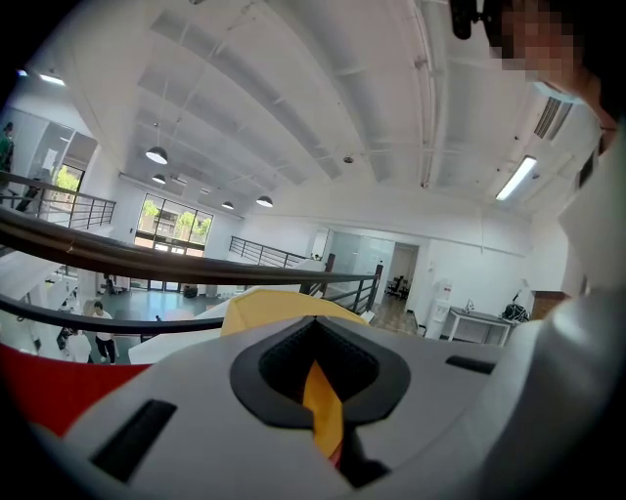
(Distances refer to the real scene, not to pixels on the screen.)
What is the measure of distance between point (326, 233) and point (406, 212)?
2.511m

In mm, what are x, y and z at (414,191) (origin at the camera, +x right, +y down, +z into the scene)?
(2671, -1423, 3337)

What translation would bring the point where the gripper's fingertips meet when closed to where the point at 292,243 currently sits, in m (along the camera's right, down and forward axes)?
(-0.676, -0.119, 4.783)

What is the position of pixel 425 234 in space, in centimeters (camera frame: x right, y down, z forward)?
(272.6, -25.9, 306.2)

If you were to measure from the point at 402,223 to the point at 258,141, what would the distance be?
4252 millimetres

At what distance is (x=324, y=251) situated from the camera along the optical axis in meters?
4.872

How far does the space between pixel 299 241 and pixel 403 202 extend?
3.277 m

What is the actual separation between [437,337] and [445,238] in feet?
7.184

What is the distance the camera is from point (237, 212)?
599.9 cm

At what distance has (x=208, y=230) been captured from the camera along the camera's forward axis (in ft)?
17.459

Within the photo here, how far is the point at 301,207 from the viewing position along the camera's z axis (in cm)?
480.1

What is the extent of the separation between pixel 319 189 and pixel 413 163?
280.4 cm

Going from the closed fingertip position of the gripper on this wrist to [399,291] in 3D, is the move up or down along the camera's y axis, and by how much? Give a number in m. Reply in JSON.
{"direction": "down", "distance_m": 1.638}

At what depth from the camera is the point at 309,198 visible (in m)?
4.725

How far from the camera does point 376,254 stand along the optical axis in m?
4.684

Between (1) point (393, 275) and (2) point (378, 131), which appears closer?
(2) point (378, 131)

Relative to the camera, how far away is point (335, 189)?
436.1 centimetres

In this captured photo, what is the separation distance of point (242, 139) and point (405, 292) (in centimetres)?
696.5

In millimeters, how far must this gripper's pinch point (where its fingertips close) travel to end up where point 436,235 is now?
4064

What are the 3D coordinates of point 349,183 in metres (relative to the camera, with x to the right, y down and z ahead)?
(1.106, -1.892, 4.201)

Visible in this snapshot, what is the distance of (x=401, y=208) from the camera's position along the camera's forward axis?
346.2 centimetres

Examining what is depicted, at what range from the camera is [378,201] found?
12.399ft

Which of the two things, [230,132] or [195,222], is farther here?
[195,222]

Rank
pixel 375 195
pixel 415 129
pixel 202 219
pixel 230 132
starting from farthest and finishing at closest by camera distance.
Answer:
pixel 202 219 → pixel 375 195 → pixel 230 132 → pixel 415 129

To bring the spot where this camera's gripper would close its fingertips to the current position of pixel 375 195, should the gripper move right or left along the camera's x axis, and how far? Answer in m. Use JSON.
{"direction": "right", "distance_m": 1.720}

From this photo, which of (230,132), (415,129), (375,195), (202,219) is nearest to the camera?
(415,129)

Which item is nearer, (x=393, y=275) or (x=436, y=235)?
(x=436, y=235)
